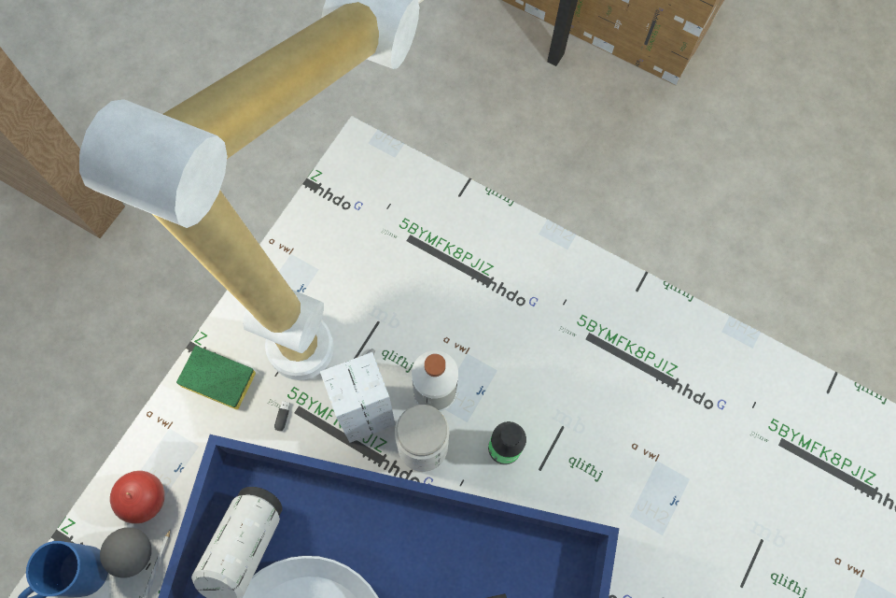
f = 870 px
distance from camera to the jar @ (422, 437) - 1.18 meters
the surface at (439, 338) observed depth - 1.38 meters
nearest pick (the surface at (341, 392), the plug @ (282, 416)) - The surface at (341, 392)
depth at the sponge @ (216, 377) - 1.33 meters
